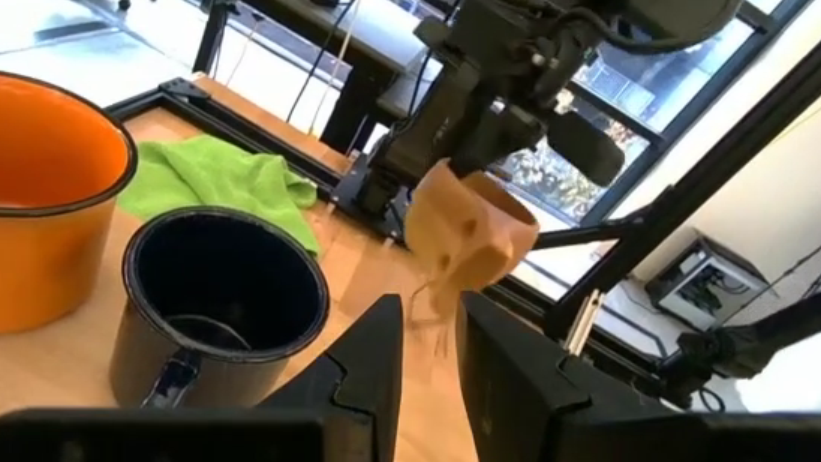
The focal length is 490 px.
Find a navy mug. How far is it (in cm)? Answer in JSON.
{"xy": [219, 314], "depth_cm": 31.7}
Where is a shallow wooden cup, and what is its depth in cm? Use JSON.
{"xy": [474, 231], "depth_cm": 38.0}
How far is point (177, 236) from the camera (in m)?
0.262
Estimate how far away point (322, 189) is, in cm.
77.2
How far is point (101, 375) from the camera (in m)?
0.264
